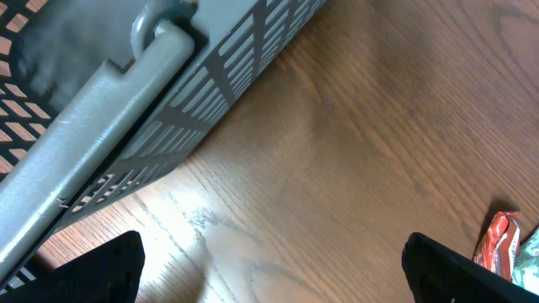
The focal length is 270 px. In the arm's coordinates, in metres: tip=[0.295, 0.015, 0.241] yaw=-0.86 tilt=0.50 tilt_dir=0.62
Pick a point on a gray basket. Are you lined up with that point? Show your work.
Gray basket: pixel (93, 138)
Spot straight below the gripper: (260, 187)
Offset right in the picture ≈ -0.065 m
Offset up in the picture ≈ 0.039 m
Picture right, in the arm's axes = (cos(yaw), sin(yaw)) = (cos(-0.86), sin(-0.86)) = (0.652, -0.758)
Picture up, in the arm's axes = (-sin(yaw), cos(yaw)) = (0.758, 0.652)
Move = offset right × picture right + offset up × picture up = -0.065 × (0.652, -0.758) + 0.039 × (0.758, 0.652) = (-0.013, 0.075) m
Goal = tip + move = (0.295, 0.015) + (-0.013, 0.075) = (0.282, 0.090) m
Distance to move = √((-0.013)² + 0.075²) = 0.076 m
Lined up (within 0.02 m)? 0.076 ≥ 0.02, so no
